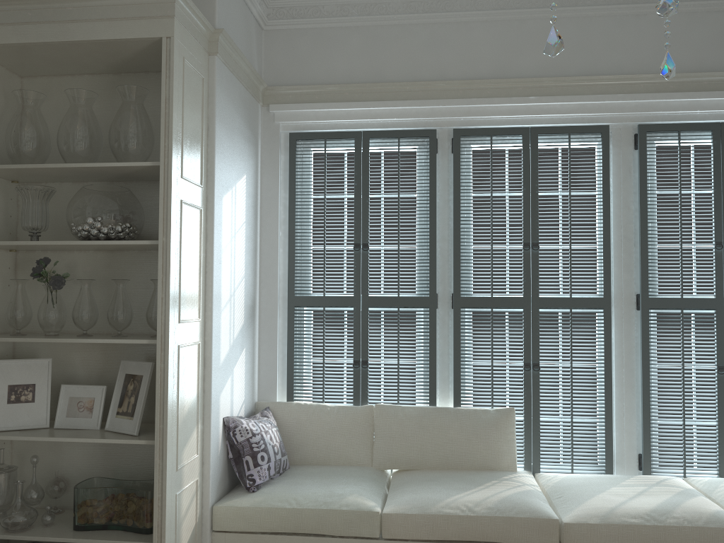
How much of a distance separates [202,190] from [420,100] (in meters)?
1.44

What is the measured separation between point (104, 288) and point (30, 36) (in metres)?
1.13

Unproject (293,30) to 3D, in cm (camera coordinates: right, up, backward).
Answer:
(-41, 144, -374)

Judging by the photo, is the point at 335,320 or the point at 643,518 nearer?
the point at 643,518

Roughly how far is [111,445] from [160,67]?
1770 mm

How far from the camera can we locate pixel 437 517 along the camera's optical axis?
2.78 metres

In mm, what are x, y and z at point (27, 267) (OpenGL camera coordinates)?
(-1598, 19, -2993)

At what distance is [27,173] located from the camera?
9.12 feet

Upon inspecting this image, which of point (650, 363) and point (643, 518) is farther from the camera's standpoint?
point (650, 363)

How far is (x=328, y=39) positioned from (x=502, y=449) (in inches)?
100

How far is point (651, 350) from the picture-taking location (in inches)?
135

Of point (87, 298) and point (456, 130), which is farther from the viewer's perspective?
point (456, 130)

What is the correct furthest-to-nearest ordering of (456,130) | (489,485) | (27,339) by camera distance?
1. (456,130)
2. (489,485)
3. (27,339)

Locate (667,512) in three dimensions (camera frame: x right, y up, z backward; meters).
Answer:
(1.33, -1.05, -2.74)

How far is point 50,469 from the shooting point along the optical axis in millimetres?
2938

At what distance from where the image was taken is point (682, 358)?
3.40 meters

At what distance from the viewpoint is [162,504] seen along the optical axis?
2.49m

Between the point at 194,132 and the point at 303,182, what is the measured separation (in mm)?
1051

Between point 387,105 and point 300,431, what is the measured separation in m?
1.92

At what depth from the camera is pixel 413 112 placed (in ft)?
11.9

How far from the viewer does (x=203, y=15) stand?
276 centimetres

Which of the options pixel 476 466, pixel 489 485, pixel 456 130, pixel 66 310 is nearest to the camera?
pixel 66 310

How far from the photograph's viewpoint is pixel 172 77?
2547 mm
